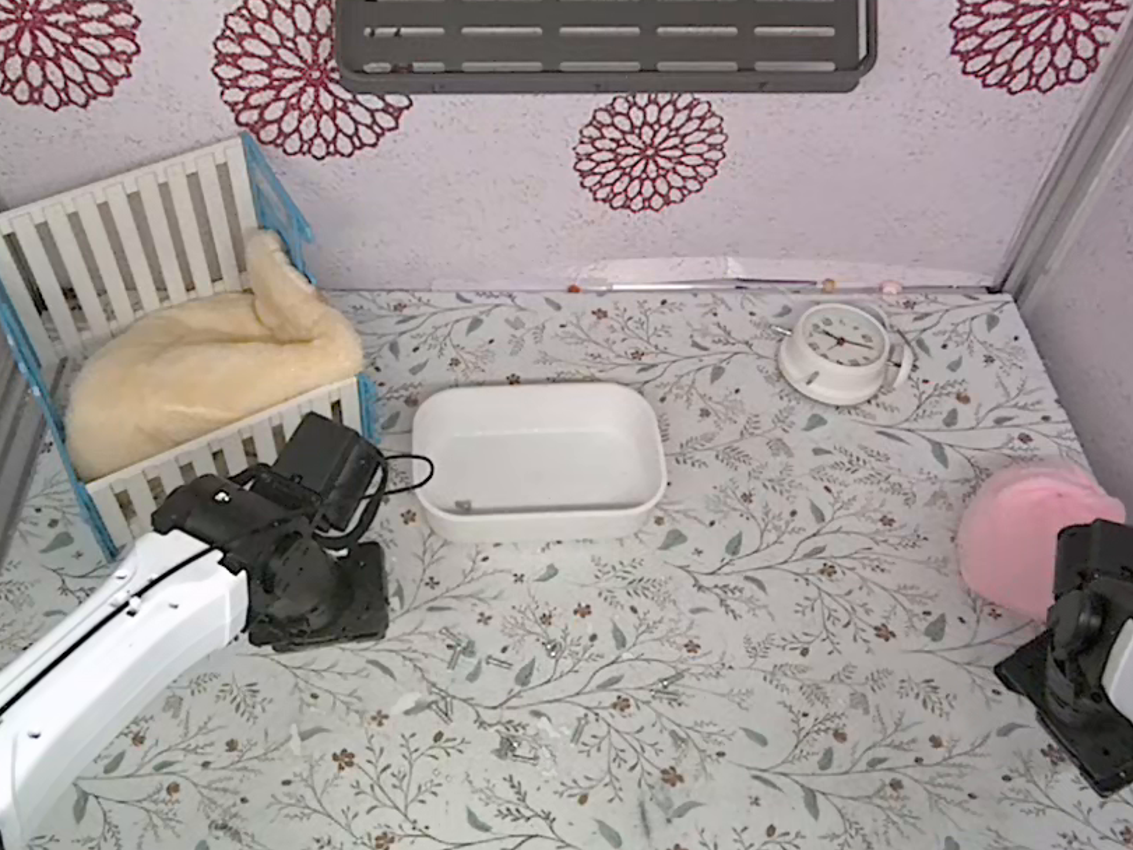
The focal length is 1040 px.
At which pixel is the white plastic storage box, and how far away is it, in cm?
(605, 446), 107.9 cm
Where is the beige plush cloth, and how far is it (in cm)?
(162, 376), 103.5 cm
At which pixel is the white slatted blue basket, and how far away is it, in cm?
(62, 273), 107.5 cm
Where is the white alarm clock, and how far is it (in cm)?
(837, 351), 113.3 cm
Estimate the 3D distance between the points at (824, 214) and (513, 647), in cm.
63.5
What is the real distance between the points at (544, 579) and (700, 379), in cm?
31.5
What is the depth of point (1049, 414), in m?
1.13
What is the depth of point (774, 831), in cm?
85.1
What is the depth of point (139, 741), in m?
0.90
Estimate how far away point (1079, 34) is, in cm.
103.7
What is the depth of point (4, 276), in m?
1.03
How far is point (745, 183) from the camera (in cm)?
118.6
